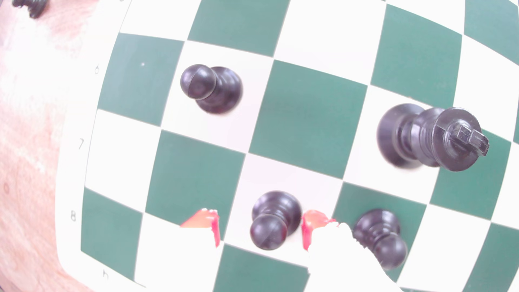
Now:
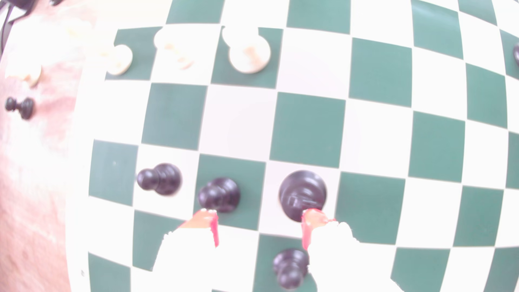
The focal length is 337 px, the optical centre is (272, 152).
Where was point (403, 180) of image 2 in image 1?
[505, 144]
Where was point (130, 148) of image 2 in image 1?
[172, 45]
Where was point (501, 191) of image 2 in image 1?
out of view
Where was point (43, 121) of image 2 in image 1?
[56, 17]
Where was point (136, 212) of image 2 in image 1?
[163, 133]
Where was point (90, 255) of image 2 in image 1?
[87, 191]
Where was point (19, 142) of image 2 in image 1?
[21, 45]
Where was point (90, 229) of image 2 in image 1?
[93, 155]
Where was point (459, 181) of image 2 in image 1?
out of view
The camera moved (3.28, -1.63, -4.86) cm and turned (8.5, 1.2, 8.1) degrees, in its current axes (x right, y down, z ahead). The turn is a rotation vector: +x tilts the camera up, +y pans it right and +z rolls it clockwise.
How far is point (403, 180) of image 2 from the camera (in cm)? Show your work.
Match in image 1: (505, 144)
Lens distortion: too large to triangulate
Estimated depth ≈ 16.5 cm
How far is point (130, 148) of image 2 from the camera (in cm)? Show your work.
Match in image 1: (172, 45)
Lens distortion: too large to triangulate
Estimated depth ≈ 17.9 cm
